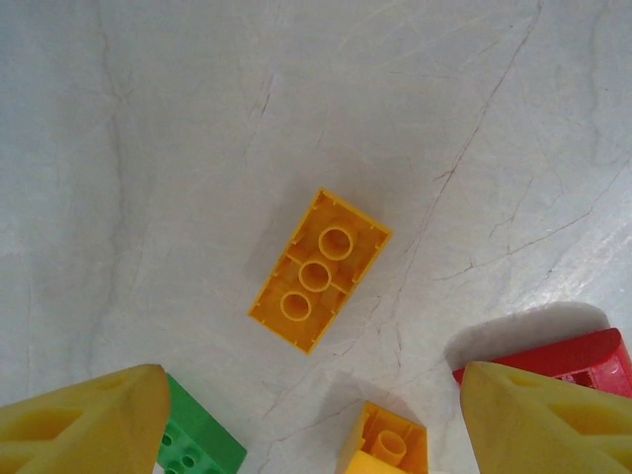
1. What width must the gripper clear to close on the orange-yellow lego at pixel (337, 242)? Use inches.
1.2 in
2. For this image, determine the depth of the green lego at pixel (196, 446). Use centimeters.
20.0 cm
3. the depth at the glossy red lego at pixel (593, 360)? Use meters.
0.136 m
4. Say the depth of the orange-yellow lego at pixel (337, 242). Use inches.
5.9 in
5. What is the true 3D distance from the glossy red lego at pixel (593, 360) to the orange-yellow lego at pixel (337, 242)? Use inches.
4.0 in
